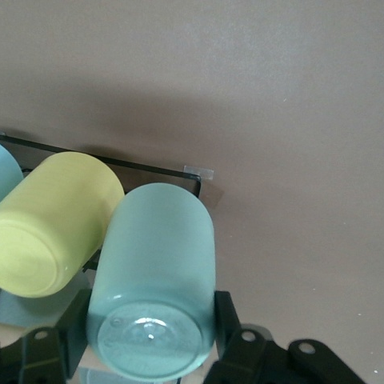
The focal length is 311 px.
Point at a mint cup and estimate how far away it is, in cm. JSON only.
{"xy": [154, 271], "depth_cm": 12.8}
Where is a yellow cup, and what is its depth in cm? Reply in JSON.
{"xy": [45, 228], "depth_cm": 16.1}
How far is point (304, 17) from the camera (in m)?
0.258
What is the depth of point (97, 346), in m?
0.130
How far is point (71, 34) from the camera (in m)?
0.271
